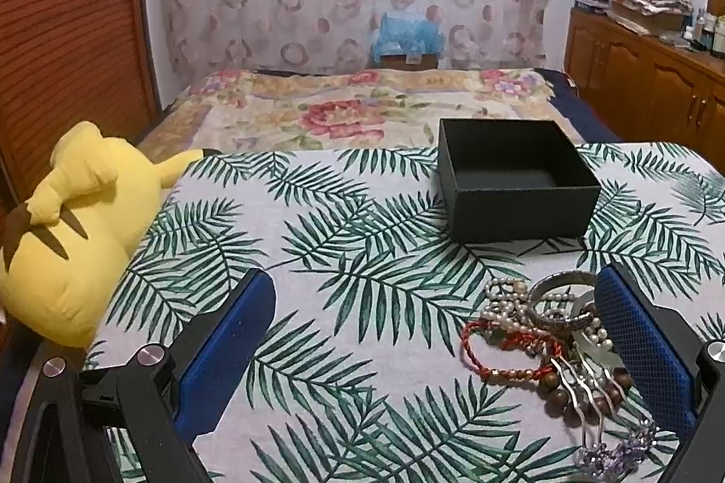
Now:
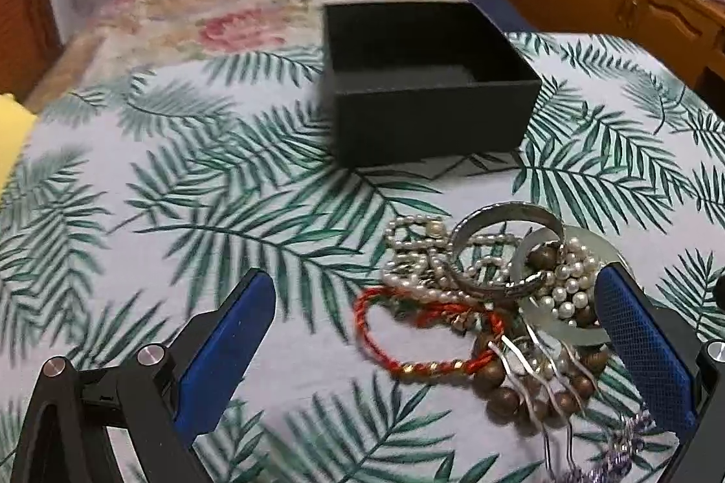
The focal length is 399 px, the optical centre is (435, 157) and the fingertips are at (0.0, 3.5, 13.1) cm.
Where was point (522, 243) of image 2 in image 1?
[579, 300]
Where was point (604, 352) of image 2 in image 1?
[632, 375]
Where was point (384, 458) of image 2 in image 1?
[470, 431]
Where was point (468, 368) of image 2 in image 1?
[536, 375]
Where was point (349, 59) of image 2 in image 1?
[463, 164]
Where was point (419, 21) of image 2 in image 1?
[514, 136]
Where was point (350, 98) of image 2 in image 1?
[465, 193]
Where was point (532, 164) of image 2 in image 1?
[592, 248]
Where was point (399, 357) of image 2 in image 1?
[489, 366]
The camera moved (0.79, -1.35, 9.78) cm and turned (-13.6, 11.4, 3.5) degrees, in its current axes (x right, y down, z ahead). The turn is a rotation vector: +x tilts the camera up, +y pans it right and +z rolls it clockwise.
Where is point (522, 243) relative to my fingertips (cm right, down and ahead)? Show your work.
Match in image 1: (579, 300)
Lens distortion: too large to triangulate
Depth ≈ 20.2 cm
Right of the camera ≈ 4.5 cm
Down from the camera ≈ 4.5 cm
From the fingertips = (right, down, depth) - fingertips = (4.5, 4.5, 20.2) - (0.0, 3.5, 13.1) = (4.5, 1.0, 7.1) cm
Would closing now pinch that exact spot? no
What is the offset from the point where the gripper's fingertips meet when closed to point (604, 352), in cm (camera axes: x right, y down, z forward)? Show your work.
Match in image 1: (632, 375)
Lens distortion: too large to triangulate
Depth ≈ 16.6 cm
Right of the camera ≈ 8.2 cm
Down from the camera ≈ 9.5 cm
From the fingertips = (right, down, depth) - fingertips = (8.2, 9.5, 16.6) - (0.0, 3.5, 13.1) = (8.2, 6.0, 3.5) cm
Would closing now pinch that exact spot? no
